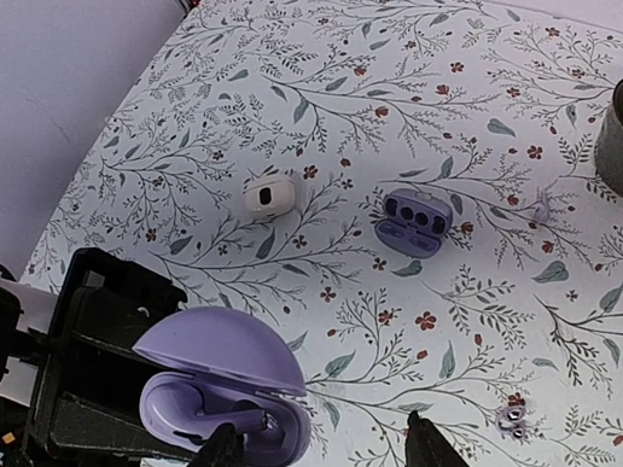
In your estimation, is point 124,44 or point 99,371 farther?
point 124,44

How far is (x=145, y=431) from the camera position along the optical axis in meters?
0.12

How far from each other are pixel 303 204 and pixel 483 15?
0.35m

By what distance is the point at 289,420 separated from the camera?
3.92 inches

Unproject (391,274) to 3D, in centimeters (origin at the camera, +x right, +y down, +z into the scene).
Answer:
(7.2, 3.7, 36.5)

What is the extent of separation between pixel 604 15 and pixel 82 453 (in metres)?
0.63

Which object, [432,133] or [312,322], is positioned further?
[432,133]

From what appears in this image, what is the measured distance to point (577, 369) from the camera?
279 millimetres

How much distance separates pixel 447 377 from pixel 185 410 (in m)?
0.27

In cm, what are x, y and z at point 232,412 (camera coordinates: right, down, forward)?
(-2.0, 4.6, 9.8)

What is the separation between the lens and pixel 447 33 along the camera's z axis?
0.46 m

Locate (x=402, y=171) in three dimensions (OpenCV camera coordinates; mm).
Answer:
(91, -61, 401)

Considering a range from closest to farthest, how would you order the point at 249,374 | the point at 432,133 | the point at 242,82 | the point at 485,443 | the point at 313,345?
1. the point at 249,374
2. the point at 485,443
3. the point at 313,345
4. the point at 432,133
5. the point at 242,82

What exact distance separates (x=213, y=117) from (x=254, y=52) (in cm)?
12.2

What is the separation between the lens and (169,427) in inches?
3.78

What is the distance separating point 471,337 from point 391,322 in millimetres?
71

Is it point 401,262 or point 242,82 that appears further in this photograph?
point 242,82

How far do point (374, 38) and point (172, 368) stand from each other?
1.622 feet

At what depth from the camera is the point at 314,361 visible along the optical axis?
35.6 cm

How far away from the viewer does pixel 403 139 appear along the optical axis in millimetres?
416

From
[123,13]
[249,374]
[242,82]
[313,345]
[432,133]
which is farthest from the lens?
[123,13]

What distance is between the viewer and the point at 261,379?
9.3 centimetres

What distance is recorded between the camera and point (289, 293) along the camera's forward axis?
38.9 centimetres
